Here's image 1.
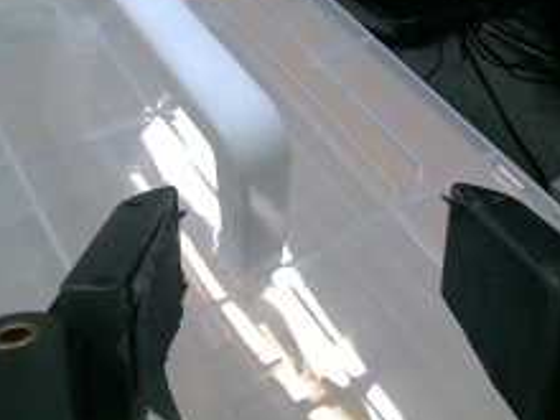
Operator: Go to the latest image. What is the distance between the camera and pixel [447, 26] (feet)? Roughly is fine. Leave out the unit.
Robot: 5
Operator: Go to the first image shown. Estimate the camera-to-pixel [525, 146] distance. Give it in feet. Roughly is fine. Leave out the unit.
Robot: 5
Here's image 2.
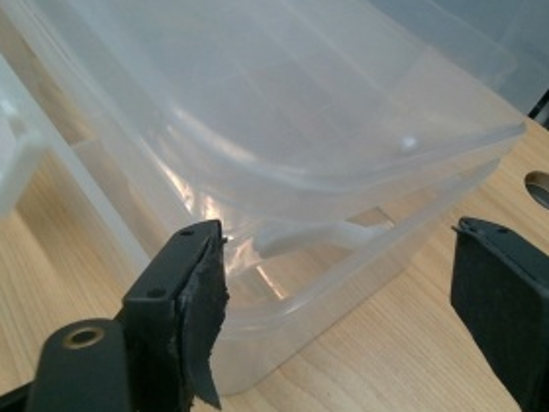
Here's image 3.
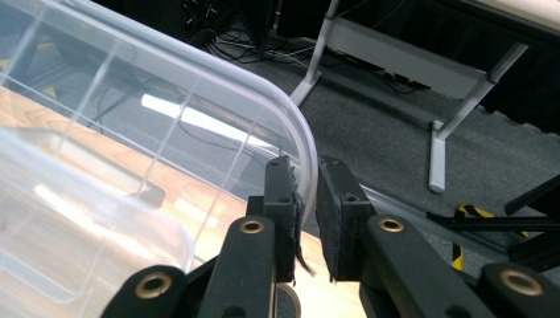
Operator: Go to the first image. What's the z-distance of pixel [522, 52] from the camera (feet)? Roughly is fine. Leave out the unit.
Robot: 6
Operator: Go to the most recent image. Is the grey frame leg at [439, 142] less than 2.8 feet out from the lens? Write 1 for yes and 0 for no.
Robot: 0
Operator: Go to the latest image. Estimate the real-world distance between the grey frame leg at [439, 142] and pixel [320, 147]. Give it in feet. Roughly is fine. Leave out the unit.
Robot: 2
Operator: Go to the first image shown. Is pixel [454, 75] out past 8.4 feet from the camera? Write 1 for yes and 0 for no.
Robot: 0
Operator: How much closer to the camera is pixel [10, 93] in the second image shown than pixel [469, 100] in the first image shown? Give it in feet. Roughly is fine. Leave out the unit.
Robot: 5
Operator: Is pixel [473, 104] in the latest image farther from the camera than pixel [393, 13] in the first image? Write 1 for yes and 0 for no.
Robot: 0
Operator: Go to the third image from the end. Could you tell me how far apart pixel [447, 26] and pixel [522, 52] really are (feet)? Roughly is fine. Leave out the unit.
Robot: 1
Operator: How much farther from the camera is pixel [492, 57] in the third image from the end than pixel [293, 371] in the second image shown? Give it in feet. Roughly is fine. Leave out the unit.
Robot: 5
